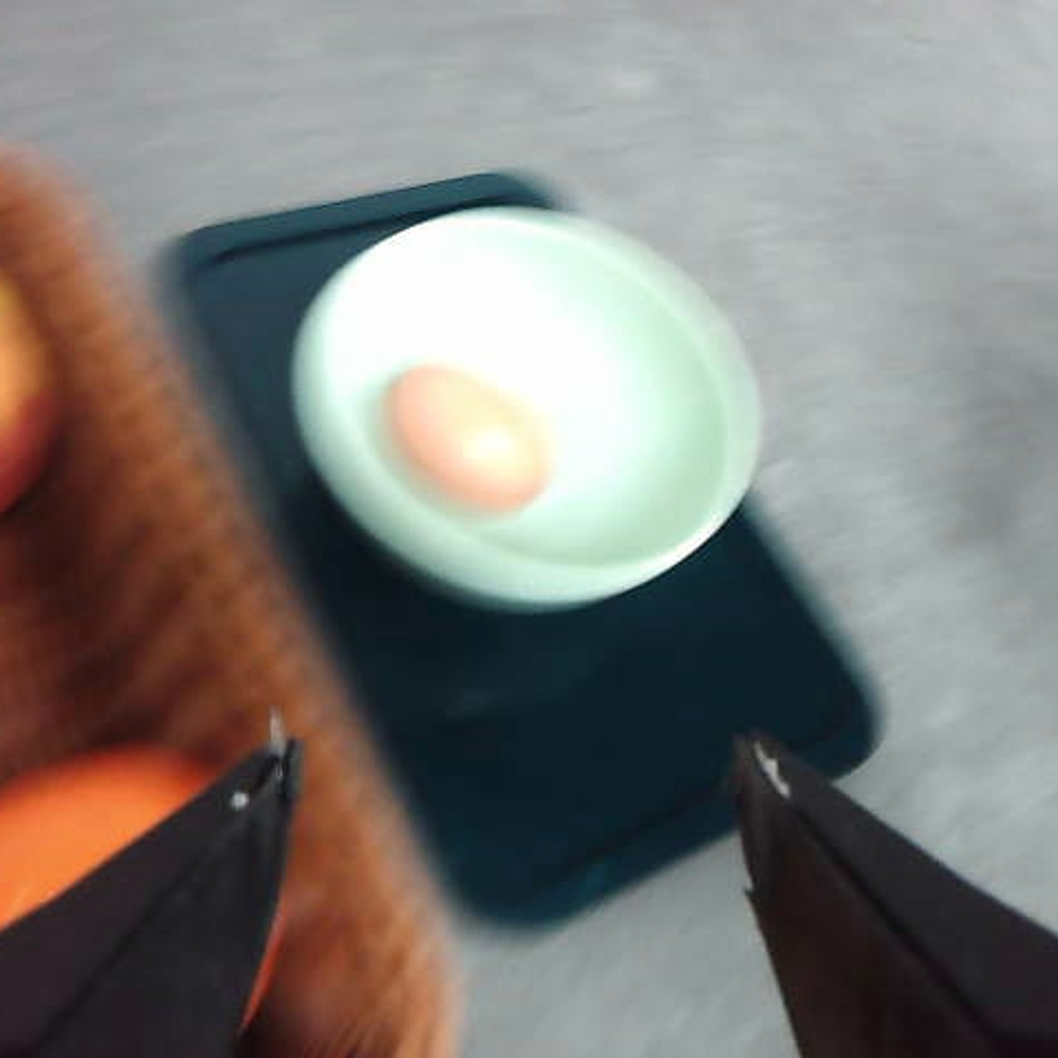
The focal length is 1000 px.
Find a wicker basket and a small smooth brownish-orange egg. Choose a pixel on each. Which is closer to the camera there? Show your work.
Wicker basket: at (124, 607), depth ≈ 28.4 cm
Small smooth brownish-orange egg: at (470, 439), depth ≈ 34.1 cm
Depths: 28.4 < 34.1
Closer to the camera: wicker basket
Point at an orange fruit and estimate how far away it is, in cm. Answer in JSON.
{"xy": [60, 821], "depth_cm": 21.1}
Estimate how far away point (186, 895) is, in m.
0.090
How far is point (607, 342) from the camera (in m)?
0.359
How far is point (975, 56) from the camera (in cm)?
56.9
